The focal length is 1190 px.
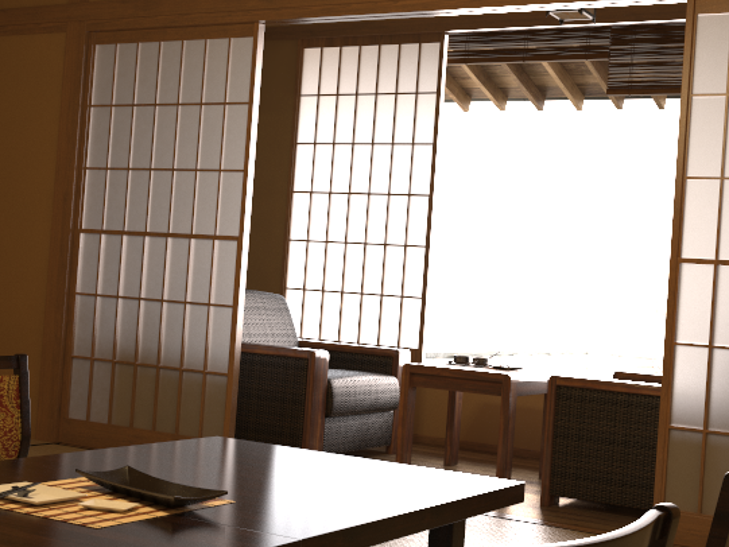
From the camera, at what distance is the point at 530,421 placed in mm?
6232

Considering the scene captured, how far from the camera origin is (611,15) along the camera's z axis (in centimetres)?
609

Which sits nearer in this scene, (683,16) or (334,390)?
(334,390)

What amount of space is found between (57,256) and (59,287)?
0.15m

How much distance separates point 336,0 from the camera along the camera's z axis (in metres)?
4.95

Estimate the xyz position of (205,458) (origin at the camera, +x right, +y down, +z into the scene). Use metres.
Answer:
(-0.41, 0.47, 3.09)

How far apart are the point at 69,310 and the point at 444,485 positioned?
3.24 metres

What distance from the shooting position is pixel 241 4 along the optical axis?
5213mm

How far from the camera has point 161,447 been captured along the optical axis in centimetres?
323

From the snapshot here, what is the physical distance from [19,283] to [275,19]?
186 centimetres

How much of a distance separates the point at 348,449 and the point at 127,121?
4533 mm

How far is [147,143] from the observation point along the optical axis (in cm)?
921

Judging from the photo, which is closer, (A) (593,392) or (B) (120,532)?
(B) (120,532)

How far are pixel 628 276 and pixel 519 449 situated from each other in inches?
252

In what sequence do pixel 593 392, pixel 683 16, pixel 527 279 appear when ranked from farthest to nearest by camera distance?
pixel 527 279 → pixel 683 16 → pixel 593 392

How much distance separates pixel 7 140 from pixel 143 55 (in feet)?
12.0

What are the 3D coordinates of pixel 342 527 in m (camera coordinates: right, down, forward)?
(-0.04, 0.49, 2.31)

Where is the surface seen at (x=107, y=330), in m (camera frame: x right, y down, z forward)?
(-1.89, 0.42, 8.93)

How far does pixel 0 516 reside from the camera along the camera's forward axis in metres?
2.23

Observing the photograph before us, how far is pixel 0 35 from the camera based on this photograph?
6011mm

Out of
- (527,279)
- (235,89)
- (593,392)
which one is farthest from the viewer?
(527,279)

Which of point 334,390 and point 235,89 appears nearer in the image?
point 334,390

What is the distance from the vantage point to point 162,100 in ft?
30.3
